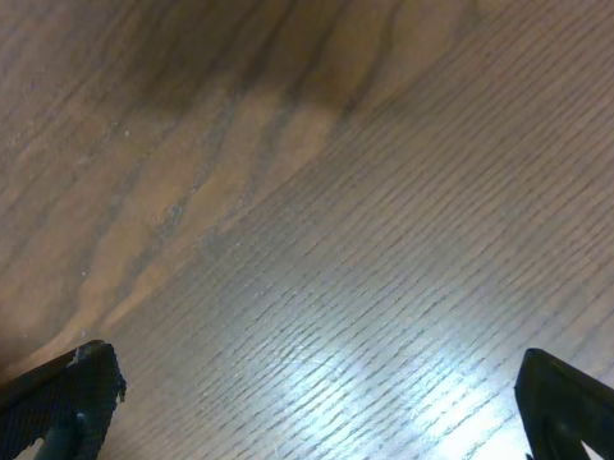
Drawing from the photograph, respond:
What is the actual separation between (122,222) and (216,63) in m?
0.08

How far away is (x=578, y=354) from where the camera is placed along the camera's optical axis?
19.2 centimetres

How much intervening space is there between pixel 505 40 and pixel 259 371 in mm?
183

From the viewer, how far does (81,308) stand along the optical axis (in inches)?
7.85

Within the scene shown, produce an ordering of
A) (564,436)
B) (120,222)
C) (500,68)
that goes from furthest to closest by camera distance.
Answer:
(120,222)
(500,68)
(564,436)

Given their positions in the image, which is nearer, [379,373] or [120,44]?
[120,44]

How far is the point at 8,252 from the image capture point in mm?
196

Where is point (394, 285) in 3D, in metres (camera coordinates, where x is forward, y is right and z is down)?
(0.190, 0.040, 0.025)

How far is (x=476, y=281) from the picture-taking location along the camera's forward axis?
0.616 ft

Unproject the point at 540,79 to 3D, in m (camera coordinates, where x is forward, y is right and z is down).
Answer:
(0.171, 0.098, -0.063)

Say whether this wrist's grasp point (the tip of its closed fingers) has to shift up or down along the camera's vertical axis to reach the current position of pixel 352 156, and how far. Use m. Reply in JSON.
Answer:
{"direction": "up", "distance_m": 0.066}

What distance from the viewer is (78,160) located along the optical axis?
18.6cm

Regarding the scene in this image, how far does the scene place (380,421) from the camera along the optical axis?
203 millimetres

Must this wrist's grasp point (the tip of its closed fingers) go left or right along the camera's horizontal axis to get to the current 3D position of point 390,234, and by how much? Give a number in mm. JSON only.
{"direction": "right", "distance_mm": 37}

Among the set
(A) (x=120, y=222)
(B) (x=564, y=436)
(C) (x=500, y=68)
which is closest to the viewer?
(B) (x=564, y=436)

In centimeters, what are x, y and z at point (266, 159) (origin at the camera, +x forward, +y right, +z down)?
(18.2, -1.7, -3.1)

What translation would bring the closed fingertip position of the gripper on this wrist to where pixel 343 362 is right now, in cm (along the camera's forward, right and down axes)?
(10.3, 1.7, 2.9)

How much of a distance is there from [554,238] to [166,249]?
0.17m

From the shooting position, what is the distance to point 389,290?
0.625 feet

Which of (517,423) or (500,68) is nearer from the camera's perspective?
(500,68)

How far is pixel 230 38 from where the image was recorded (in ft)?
0.57

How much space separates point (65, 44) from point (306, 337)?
167 mm

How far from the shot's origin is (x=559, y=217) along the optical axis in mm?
181

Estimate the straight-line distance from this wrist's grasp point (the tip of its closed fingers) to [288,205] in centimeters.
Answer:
10.2

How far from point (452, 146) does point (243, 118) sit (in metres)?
0.09

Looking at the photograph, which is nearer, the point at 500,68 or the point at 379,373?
the point at 500,68

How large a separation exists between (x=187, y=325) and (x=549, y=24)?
205mm
